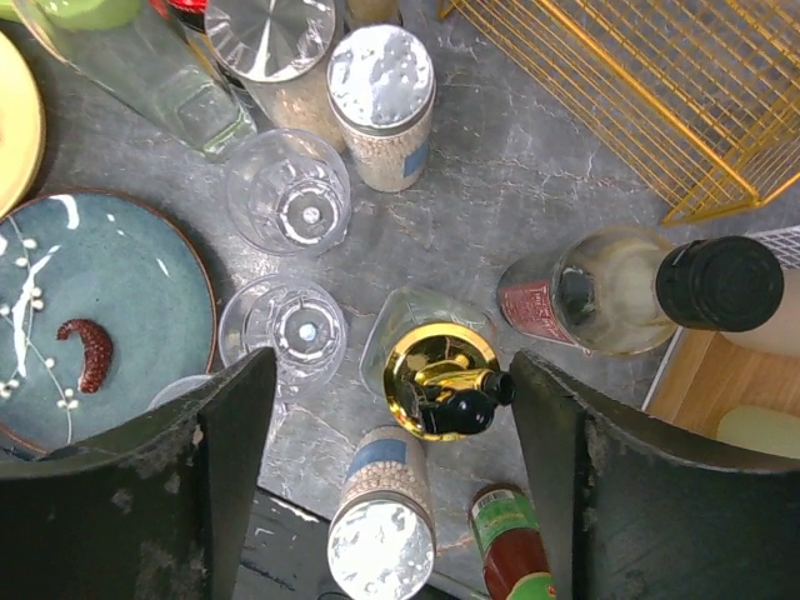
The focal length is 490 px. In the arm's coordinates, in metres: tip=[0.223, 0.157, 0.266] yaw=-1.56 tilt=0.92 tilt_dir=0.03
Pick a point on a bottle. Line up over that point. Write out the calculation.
Bottle: pixel (620, 290)
Going straight down, the gripper lands at: (390, 360)
Offset right in the image ~ 0.099 m
Offset up in the image ~ 0.024 m
Image right, in the arm's axes = (cos(yaw), sin(yaw)) = (cos(-1.56), sin(-1.56)) = (0.011, -1.000)
Image up, in the arm's axes = (-sin(yaw), cos(yaw)) = (1.000, 0.011)
Move = offset right * image right + offset up * image up = 0.099 * (0.011, -1.000) + 0.024 * (1.000, 0.011) = (0.025, -0.099) m
New position = tip + move = (0.223, 0.157) + (0.025, -0.099) = (0.248, 0.058) m
Distance to move = sqrt(0.025**2 + (-0.099)**2) = 0.102 m
Lined up already (within 0.02 m)? 0.102 >= 0.02, so no
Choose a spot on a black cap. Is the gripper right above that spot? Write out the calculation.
Black cap: pixel (720, 284)
Going straight down, the gripper lands at: (390, 360)
Offset right in the image ~ 0.105 m
Offset up in the image ~ 0.022 m
Image right, in the arm's axes = (cos(yaw), sin(yaw)) = (cos(-1.56), sin(-1.56)) = (0.011, -1.000)
Image up, in the arm's axes = (-sin(yaw), cos(yaw)) = (1.000, 0.011)
Move = offset right * image right + offset up * image up = 0.105 * (0.011, -1.000) + 0.022 * (1.000, 0.011) = (0.023, -0.105) m
New position = tip + move = (0.223, 0.157) + (0.023, -0.105) = (0.246, 0.052) m
Distance to move = sqrt(0.023**2 + (-0.105)**2) = 0.107 m
Lined up (within 0.02 m)? 0.107 >= 0.02, so no
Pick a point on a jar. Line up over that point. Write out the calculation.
Jar: pixel (381, 81)
Going straight down, the gripper lands at: (390, 360)
Offset right in the image ~ -0.006 m
Offset up in the image ~ 0.137 m
Image right, in the arm's axes = (cos(yaw), sin(yaw)) = (cos(-1.56), sin(-1.56)) = (0.011, -1.000)
Image up, in the arm's axes = (-sin(yaw), cos(yaw)) = (1.000, 0.011)
Move = offset right * image right + offset up * image up = -0.006 * (0.011, -1.000) + 0.137 * (1.000, 0.011) = (0.137, 0.008) m
New position = tip + move = (0.223, 0.157) + (0.137, 0.008) = (0.360, 0.165) m
Distance to move = sqrt(0.137**2 + 0.008**2) = 0.137 m
Lined up already (within 0.02 m)? 0.137 >= 0.02, so no
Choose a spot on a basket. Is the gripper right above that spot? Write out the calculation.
Basket: pixel (684, 84)
Going straight down, the gripper lands at: (390, 360)
Offset right in the image ~ 0.239 m
Offset up in the image ~ 0.205 m
Image right, in the arm's axes = (cos(yaw), sin(yaw)) = (cos(-1.56), sin(-1.56)) = (0.011, -1.000)
Image up, in the arm's axes = (-sin(yaw), cos(yaw)) = (1.000, 0.011)
Move = offset right * image right + offset up * image up = 0.239 * (0.011, -1.000) + 0.205 * (1.000, 0.011) = (0.208, -0.237) m
New position = tip + move = (0.223, 0.157) + (0.208, -0.237) = (0.431, -0.080) m
Distance to move = sqrt(0.208**2 + (-0.237)**2) = 0.315 m
Lined up (within 0.02 m)? 0.315 >= 0.02, so no
